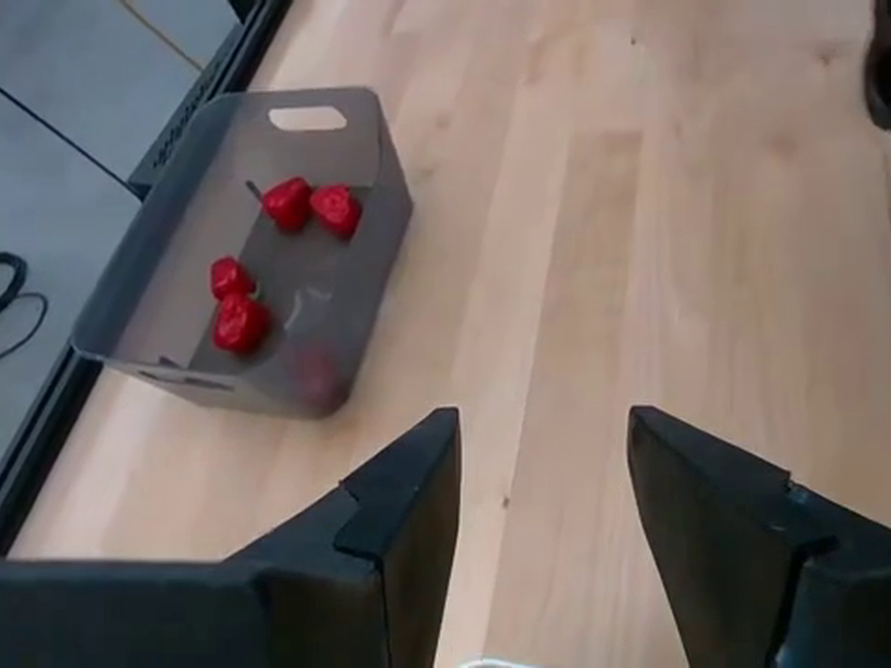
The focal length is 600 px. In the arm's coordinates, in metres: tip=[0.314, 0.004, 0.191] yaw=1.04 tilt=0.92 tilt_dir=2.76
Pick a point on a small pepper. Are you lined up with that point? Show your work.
Small pepper: pixel (245, 318)
Spot straight below the gripper: (595, 607)
Gap right in the picture ≈ -0.198 m
Gap up in the picture ≈ 0.168 m
Picture right, in the arm's axes = (cos(yaw), sin(yaw)) = (cos(1.04), sin(1.04)) = (0.506, 0.862)
Picture up, in the arm's axes = (-sin(yaw), cos(yaw)) = (-0.862, 0.506)
Move = gap right × picture right + gap up × picture up = -0.198 × (0.506, 0.862) + 0.168 × (-0.862, 0.506) = (-0.245, -0.086) m
Target = tip + move = (0.314, 0.004) + (-0.245, -0.086) = (0.069, -0.082) m
Distance to move = √((-0.245)² + (-0.086)²) = 0.260 m
Lined up (within 0.02 m)? 0.260 ≥ 0.02, so no
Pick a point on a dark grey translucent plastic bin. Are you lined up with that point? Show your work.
Dark grey translucent plastic bin: pixel (142, 331)
Spot straight below the gripper: (595, 607)
Gap right in the picture ≈ -0.252 m
Gap up in the picture ≈ 0.153 m
Picture right, in the arm's axes = (cos(yaw), sin(yaw)) = (cos(1.04), sin(1.04)) = (0.506, 0.862)
Picture up, in the arm's axes = (-sin(yaw), cos(yaw)) = (-0.862, 0.506)
Move = gap right × picture right + gap up × picture up = -0.252 × (0.506, 0.862) + 0.153 × (-0.862, 0.506) = (-0.259, -0.140) m
Target = tip + move = (0.314, 0.004) + (-0.259, -0.140) = (0.055, -0.136) m
Distance to move = √((-0.259)² + (-0.140)²) = 0.294 m
Lined up (within 0.02 m)? 0.294 ≥ 0.02, so no
